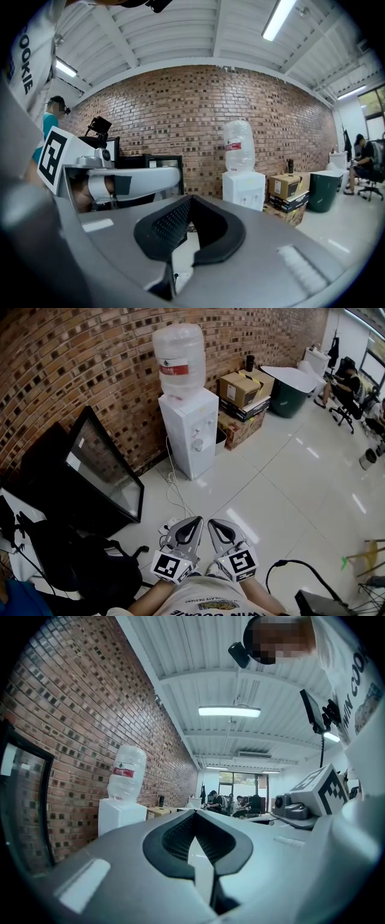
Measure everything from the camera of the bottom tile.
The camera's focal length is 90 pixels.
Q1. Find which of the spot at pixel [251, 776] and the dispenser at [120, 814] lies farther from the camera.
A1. Looks like the spot at pixel [251, 776].

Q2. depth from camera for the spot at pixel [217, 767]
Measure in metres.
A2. Estimated at 4.643 metres.

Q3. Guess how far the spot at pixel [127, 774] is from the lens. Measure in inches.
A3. I'd say 22.3 inches.

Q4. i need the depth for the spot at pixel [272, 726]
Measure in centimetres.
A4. Depth: 197.8 centimetres.

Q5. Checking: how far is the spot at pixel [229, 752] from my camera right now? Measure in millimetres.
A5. Maybe 3856 millimetres.

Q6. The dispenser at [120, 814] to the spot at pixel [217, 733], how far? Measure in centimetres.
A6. I get 282.3 centimetres.

